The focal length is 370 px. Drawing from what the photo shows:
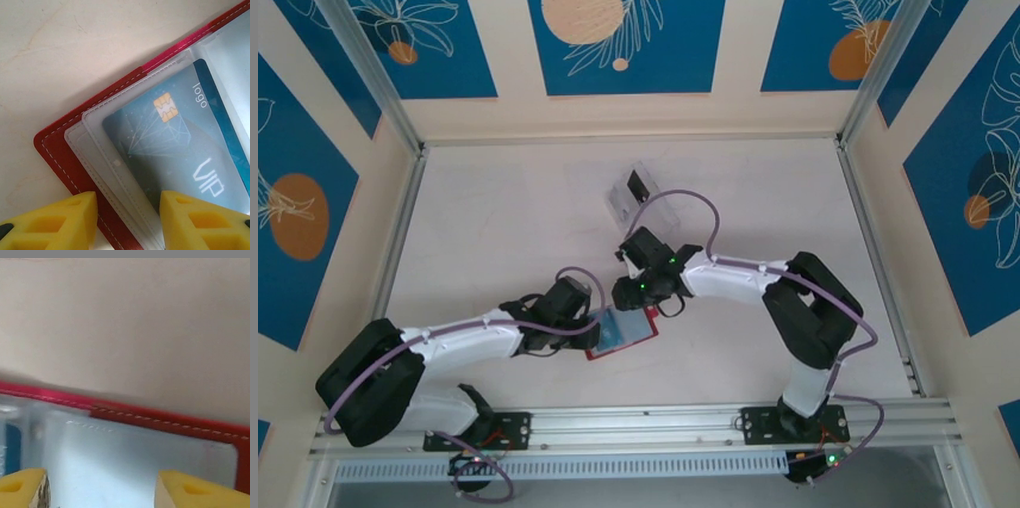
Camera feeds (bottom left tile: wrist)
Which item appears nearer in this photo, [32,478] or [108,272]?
[32,478]

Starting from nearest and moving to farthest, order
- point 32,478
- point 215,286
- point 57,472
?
point 32,478, point 215,286, point 57,472

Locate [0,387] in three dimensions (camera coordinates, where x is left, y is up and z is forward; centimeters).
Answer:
(4.8, -0.2, 13.7)

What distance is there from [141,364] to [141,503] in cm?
4.8

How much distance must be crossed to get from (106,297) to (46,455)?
0.063 metres

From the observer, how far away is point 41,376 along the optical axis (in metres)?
0.133

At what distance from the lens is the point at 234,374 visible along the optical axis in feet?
0.371

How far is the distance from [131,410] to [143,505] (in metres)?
0.033

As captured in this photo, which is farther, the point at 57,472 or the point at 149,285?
the point at 57,472

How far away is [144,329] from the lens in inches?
4.66

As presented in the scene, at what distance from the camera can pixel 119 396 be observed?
125 millimetres

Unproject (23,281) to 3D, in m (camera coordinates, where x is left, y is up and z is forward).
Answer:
(0.037, 0.037, 0.128)

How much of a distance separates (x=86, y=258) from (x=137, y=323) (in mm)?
28

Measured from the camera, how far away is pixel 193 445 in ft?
0.392

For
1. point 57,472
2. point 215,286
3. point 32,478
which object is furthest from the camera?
point 57,472

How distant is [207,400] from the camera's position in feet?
0.383

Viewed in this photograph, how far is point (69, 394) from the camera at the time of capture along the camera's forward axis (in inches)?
5.11

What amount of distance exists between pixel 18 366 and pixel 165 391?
5.6 centimetres

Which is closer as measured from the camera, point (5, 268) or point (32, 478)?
point (32, 478)

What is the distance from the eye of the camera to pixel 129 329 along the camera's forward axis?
4.72 inches

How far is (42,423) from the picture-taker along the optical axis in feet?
0.443

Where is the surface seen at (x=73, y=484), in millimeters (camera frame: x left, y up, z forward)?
(19, -37, 135)
